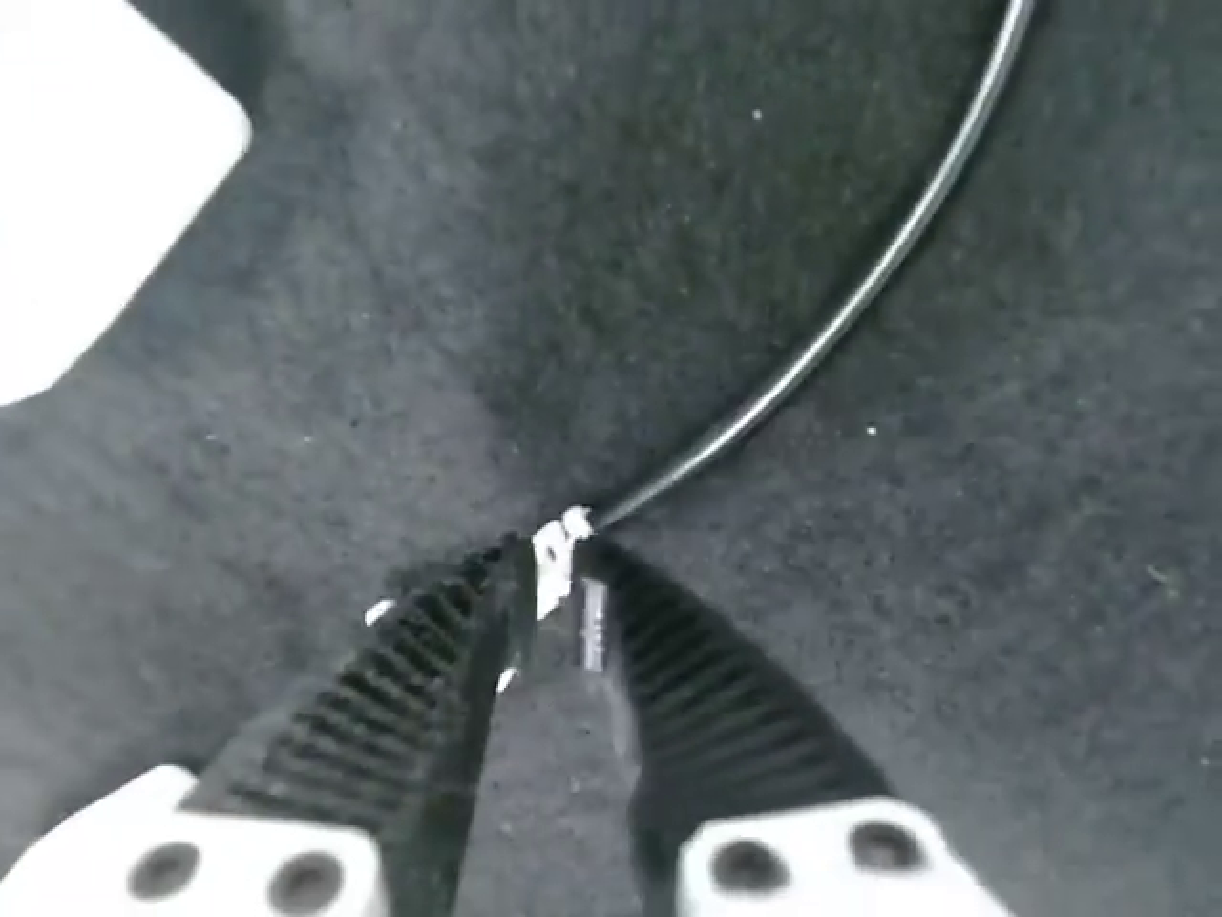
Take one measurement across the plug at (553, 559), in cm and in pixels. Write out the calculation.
True size ≈ 1.5 cm
Edge pixels: (536, 604), (572, 509)
Apparent size = √((572 - 536)² + (604 - 509)²) = 102 px
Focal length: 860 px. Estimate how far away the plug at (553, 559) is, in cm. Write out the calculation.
Distance = focal length × true size / apparent size = 860 × 1.5 / 102 = 12.6 cm
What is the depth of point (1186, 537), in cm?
11.9
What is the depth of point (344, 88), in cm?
10.7
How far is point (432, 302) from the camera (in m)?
0.12
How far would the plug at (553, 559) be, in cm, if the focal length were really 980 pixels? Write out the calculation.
Distance = focal length × true size / apparent size = 980 × 1.5 / 102 = 14.4 cm
